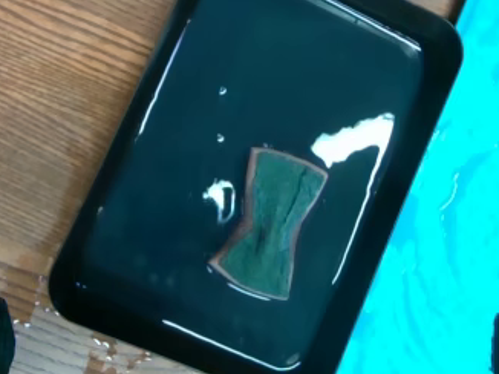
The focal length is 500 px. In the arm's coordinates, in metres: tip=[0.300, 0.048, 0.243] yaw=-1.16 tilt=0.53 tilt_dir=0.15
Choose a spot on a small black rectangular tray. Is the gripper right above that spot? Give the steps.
Small black rectangular tray: at (219, 255)
Going straight down, the gripper lands at: (198, 215)
Error right in the picture ~ 0.013 m
Error up in the picture ~ -0.025 m
Picture right, in the arm's axes = (cos(yaw), sin(yaw)) = (cos(-1.16), sin(-1.16)) = (0.399, -0.917)
Picture up, in the arm's axes = (-sin(yaw), cos(yaw)) = (0.917, 0.399)
Move = error right * picture right + error up * picture up = 0.013 * (0.399, -0.917) + (-0.025) * (0.917, 0.399) = (-0.018, -0.022) m
New position = tip + move = (0.300, 0.048) + (-0.018, -0.022) = (0.282, 0.026) m
Distance to move = sqrt((-0.018)**2 + (-0.022)**2) = 0.028 m
Lined up (within 0.02 m)? 0.028 >= 0.02, so no
